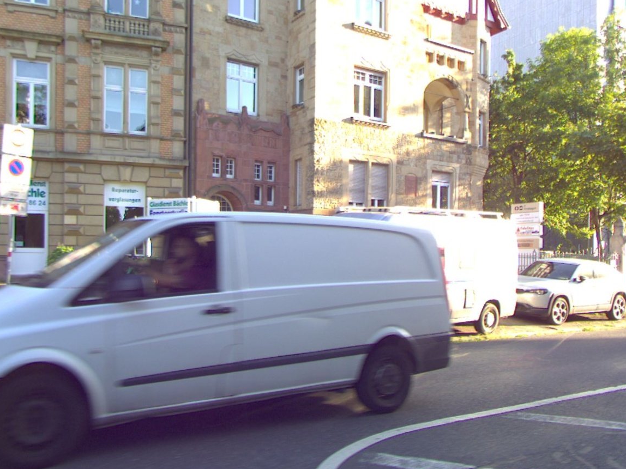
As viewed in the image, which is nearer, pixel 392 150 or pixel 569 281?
pixel 569 281

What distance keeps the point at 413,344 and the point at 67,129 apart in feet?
52.4

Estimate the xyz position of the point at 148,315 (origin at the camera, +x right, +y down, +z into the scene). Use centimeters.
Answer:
(-126, 59, 399)

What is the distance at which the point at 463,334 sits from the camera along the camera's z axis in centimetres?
595

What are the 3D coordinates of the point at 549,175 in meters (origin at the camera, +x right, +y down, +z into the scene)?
(13.07, -3.11, 30.98)

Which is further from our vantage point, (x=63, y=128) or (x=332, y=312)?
(x=63, y=128)

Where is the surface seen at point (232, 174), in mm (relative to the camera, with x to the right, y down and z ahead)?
(-3083, -2155, 20117)

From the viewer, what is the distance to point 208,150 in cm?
1957

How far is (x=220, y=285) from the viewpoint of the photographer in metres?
4.36

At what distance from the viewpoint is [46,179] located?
692 inches

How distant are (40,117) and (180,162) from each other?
484 centimetres

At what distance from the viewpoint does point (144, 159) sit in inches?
733

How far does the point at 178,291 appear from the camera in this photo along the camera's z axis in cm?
418

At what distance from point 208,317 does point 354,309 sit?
1482 millimetres

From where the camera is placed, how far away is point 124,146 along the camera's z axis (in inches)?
720

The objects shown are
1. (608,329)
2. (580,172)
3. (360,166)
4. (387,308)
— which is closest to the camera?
(387,308)

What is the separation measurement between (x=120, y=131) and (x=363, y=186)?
9378 mm

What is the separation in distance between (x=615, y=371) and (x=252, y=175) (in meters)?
15.3

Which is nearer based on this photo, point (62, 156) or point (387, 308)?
point (387, 308)

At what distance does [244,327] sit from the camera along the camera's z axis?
4.42 metres

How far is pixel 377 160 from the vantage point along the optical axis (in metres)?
22.1

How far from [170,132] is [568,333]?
1395 centimetres

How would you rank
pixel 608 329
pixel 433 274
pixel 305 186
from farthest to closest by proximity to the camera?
pixel 305 186 → pixel 608 329 → pixel 433 274
